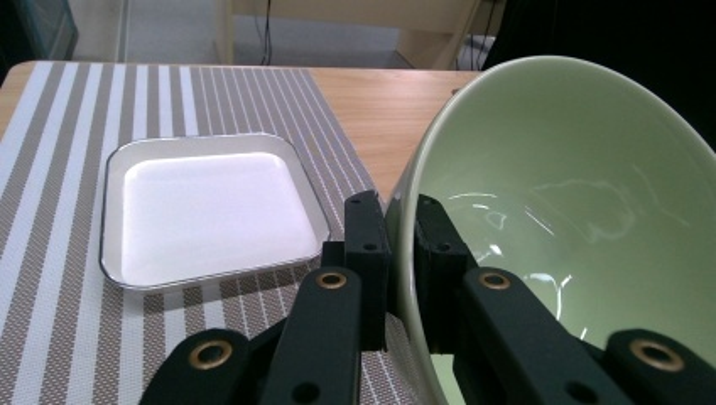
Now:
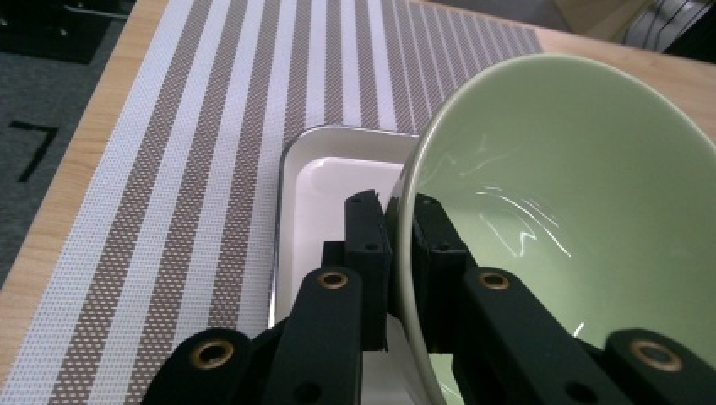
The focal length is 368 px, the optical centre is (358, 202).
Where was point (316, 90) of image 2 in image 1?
[142, 136]
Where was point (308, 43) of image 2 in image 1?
[134, 111]
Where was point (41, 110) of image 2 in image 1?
out of view
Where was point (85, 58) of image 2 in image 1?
out of view
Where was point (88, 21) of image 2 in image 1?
out of view
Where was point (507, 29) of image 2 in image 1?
[287, 76]
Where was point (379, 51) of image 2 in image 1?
[188, 106]
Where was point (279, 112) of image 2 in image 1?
[115, 153]
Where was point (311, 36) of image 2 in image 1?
[137, 107]
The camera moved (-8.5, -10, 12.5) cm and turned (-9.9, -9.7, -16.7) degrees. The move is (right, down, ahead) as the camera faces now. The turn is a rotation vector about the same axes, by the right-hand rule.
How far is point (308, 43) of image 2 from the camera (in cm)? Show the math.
In image 1: (134, 111)
Lens distortion: small
Corrected for the turn = (134, 111) rotated by (9.9, 9.7, 16.7) degrees = (242, -2)
Shift in x = 242 - 308 = -66 px
Pixels from centre = 242 - 358 = -116 px
Depth = (focal length * move right - pixels from centre * move ahead) / shift = (368 * (-8.5) - (-116) * 12.5) / (-66) = (-3128 - (-1450)) / (-66) = -1678 / (-66) = 25.4 cm
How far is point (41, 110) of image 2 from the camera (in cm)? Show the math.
In image 1: out of view, so can't triangulate
Depth by eye ≈ 86.1 cm
